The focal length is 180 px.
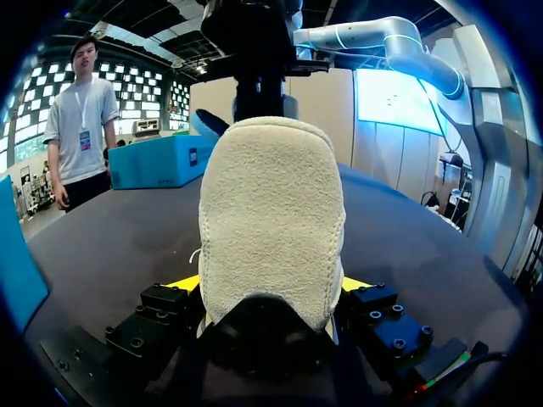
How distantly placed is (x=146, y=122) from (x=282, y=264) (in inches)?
155.10

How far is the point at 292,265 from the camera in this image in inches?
2.87

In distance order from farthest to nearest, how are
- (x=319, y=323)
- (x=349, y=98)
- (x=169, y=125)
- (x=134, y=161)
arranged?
(x=169, y=125)
(x=349, y=98)
(x=134, y=161)
(x=319, y=323)

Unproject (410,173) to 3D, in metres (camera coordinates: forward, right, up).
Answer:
(1.945, 1.997, 0.490)

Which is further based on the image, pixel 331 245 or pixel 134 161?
pixel 134 161

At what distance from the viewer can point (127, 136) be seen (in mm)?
3700

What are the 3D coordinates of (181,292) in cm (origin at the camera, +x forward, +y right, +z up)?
(7.6, -4.5, -4.4)

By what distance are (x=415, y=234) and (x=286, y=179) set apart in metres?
0.276

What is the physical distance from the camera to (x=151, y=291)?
7.2 cm

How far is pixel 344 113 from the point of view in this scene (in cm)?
184.0

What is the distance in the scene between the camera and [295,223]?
0.241 feet

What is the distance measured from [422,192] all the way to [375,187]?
95.91 inches

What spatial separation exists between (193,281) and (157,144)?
0.439 meters

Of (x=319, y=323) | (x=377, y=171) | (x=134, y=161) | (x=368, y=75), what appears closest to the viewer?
(x=319, y=323)

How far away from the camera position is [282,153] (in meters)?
0.073

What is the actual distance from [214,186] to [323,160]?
0.049 metres

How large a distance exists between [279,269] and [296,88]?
2420 millimetres

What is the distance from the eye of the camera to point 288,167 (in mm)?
73

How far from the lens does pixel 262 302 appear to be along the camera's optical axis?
0.067 meters

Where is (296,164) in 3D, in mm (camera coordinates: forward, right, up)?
(73, 11, 18)

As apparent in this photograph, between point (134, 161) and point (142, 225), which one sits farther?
point (134, 161)

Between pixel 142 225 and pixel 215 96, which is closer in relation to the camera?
pixel 142 225

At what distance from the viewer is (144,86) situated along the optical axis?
12.694ft
